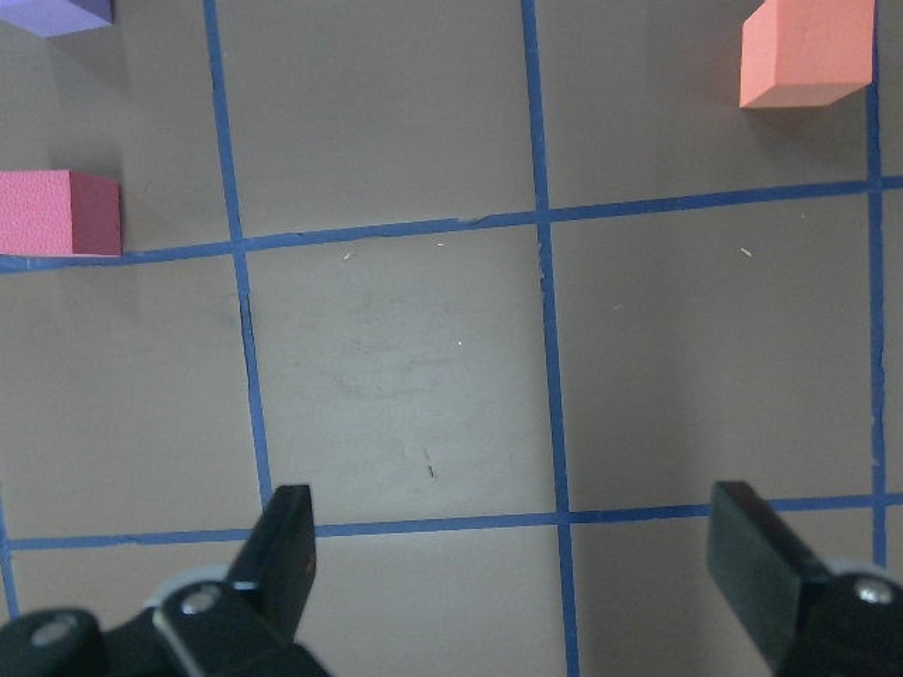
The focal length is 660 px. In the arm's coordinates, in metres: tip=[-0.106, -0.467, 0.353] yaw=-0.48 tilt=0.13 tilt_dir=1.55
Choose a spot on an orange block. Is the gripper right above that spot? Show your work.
Orange block: pixel (807, 48)
Where the gripper would land: (516, 345)
Error right in the picture ≈ 0.185 m
Error up in the picture ≈ 0.193 m
Picture right, in the arm's axes = (cos(yaw), sin(yaw)) = (cos(-0.48), sin(-0.48)) = (0.887, -0.462)
Picture up, in the arm's axes = (-sin(yaw), cos(yaw)) = (0.462, 0.887)
Move = error right * picture right + error up * picture up = 0.185 * (0.887, -0.462) + 0.193 * (0.462, 0.887) = (0.253, 0.086) m
New position = tip + move = (-0.106, -0.467) + (0.253, 0.086) = (0.147, -0.381) m
Length of the move = sqrt(0.253^2 + 0.086^2) = 0.267 m
Lined up (within 0.02 m)? 0.267 >= 0.02, so no
